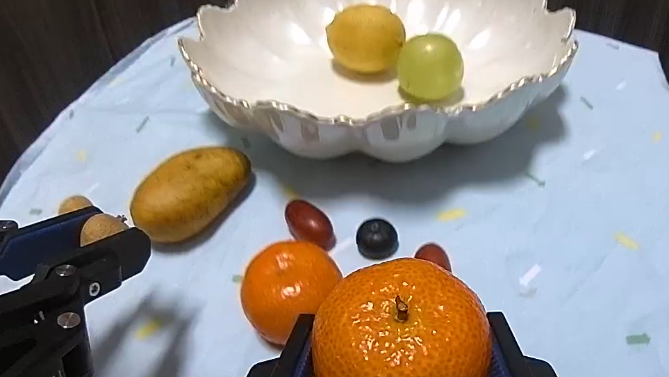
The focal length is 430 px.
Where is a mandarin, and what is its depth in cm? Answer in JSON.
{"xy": [399, 336], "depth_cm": 9.0}
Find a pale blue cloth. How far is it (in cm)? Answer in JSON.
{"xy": [592, 223], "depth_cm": 22.5}
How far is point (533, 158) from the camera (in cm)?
26.5
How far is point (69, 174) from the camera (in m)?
0.258
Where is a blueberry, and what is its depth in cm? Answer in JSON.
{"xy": [376, 238], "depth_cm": 21.2}
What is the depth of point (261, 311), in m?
0.164
